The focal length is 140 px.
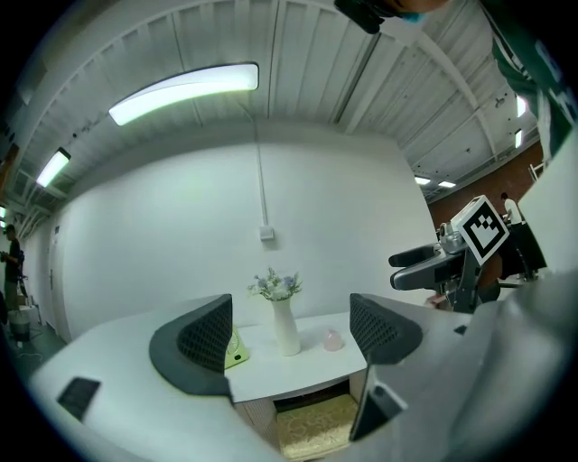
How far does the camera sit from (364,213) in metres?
1.090

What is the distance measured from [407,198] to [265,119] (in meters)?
1.824

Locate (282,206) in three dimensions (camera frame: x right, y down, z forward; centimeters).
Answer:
(-6.5, -17.0, 98.5)

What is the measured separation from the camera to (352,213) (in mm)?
1068

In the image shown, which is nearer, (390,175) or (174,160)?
(174,160)

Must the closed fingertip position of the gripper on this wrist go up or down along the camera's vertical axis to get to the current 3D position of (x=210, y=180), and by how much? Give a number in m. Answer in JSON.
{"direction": "up", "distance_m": 0.436}

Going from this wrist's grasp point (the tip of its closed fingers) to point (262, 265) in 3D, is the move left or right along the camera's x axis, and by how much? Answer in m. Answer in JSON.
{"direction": "left", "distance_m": 0.195}

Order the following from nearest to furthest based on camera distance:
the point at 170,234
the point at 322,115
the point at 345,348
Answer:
the point at 345,348 → the point at 170,234 → the point at 322,115

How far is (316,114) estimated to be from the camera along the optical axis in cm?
126.3

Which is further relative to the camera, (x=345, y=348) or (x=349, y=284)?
(x=349, y=284)

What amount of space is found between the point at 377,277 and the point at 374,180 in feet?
3.109

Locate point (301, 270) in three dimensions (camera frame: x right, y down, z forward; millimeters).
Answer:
(67, 274, 887)

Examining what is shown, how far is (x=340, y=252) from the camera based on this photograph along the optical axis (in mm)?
961

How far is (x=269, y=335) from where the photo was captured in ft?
1.994

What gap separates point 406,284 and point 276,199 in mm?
944

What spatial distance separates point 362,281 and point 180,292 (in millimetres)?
1304

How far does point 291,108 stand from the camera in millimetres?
1174

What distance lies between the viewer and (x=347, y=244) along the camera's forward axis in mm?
988

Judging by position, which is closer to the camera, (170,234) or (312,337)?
(312,337)

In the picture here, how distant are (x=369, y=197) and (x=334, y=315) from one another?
1038 mm

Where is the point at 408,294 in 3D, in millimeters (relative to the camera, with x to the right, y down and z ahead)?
(1088, 607, 960)

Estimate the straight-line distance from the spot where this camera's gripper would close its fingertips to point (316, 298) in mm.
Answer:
863

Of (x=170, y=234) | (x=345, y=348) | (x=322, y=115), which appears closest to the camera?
(x=345, y=348)

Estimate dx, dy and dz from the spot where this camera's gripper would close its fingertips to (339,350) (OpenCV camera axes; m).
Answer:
(0.174, 0.409, 0.292)

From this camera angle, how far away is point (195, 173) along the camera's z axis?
0.946 m

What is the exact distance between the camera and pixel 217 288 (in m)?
0.774

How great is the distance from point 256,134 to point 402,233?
1707 mm
